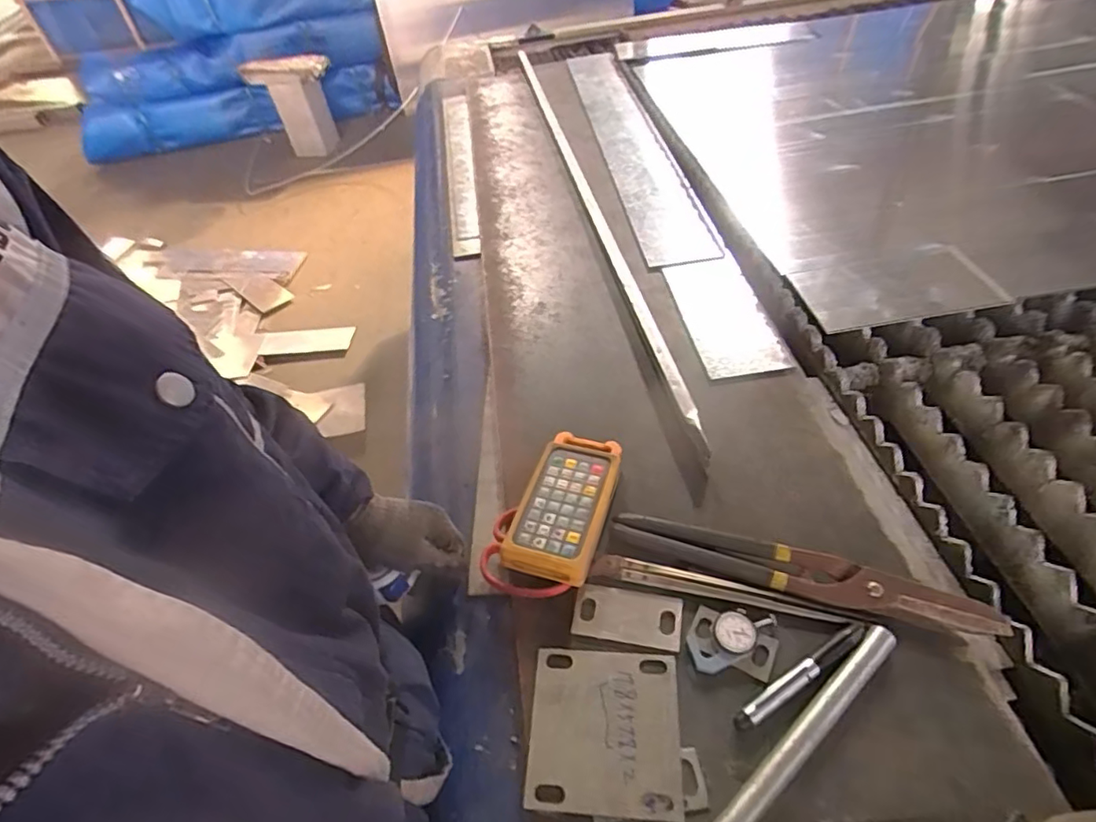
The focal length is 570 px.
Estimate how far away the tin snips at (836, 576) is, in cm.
54.7
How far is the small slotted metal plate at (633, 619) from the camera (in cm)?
53.8
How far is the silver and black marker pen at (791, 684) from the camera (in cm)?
48.6
